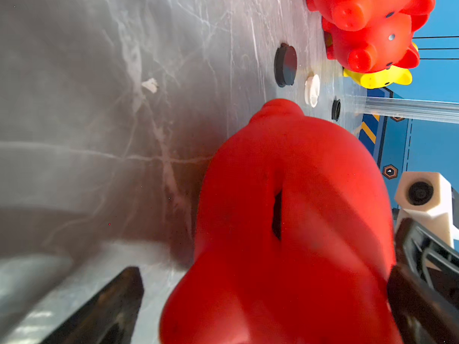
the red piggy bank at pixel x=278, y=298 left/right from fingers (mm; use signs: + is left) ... -4
